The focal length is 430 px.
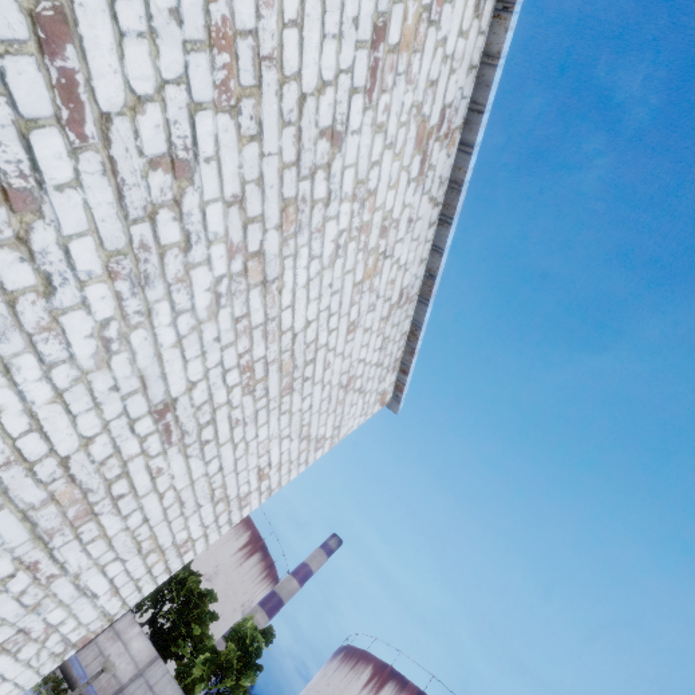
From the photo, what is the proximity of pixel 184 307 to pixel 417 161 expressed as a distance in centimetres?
413

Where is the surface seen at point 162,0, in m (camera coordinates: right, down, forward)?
(-1.33, -2.49, 3.21)

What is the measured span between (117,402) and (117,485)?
1.36m

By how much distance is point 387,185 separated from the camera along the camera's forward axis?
6339mm

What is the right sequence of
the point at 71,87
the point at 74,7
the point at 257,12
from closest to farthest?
the point at 74,7, the point at 71,87, the point at 257,12

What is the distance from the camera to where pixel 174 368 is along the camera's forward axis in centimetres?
508

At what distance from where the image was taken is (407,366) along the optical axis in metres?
10.3

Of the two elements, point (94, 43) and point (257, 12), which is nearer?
point (94, 43)

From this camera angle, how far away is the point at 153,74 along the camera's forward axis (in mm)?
3395

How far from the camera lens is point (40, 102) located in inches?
117

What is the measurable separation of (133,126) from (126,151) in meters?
0.20

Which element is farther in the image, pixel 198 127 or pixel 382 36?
pixel 382 36

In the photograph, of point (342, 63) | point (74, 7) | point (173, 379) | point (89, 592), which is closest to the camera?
point (74, 7)

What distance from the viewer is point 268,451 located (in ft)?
25.6

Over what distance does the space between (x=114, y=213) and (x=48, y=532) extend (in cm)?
380

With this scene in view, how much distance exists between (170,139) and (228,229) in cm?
106

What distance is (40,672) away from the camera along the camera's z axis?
6.14 metres

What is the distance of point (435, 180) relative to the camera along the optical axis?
7255 millimetres

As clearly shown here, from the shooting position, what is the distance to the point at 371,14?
462cm

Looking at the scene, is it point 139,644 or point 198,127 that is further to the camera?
point 139,644

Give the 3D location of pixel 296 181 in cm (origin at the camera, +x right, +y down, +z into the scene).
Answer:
(-59, -190, 501)

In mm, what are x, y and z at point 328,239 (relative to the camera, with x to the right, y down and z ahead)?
(-260, -1480, 5963)

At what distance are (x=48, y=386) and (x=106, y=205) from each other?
178cm
